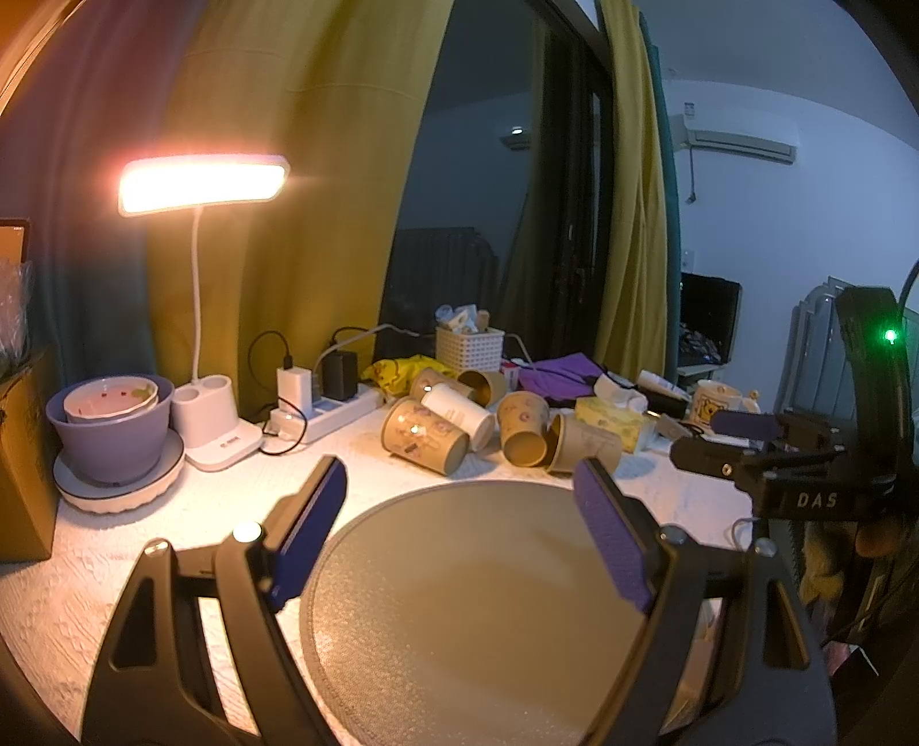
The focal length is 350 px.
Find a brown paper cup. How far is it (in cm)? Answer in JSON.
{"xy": [416, 434], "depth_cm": 37.5}
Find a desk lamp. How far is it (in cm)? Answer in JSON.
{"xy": [218, 439], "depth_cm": 34.6}
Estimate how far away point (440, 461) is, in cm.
36.1
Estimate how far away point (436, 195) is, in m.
0.948
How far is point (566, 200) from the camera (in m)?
1.123
